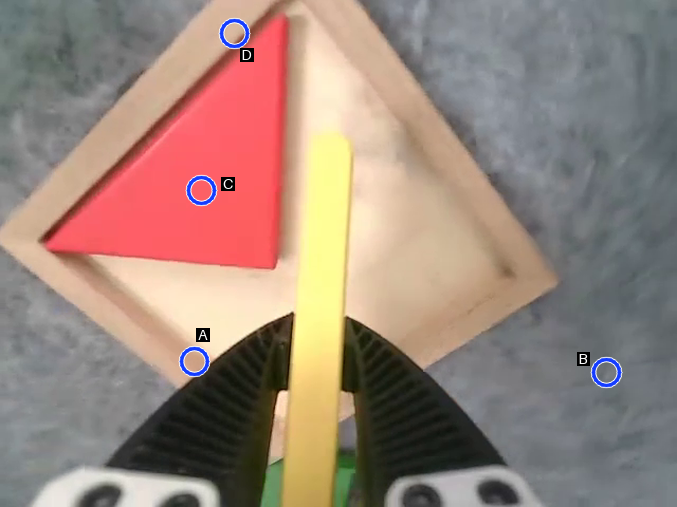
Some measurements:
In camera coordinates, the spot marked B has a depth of 175 millimeters.
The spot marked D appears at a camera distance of 123 millimeters.
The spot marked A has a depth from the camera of 163 millimeters.
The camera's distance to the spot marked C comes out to 136 millimeters.
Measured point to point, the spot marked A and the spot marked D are 105 millimeters apart.
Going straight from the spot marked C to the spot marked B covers 154 millimeters.
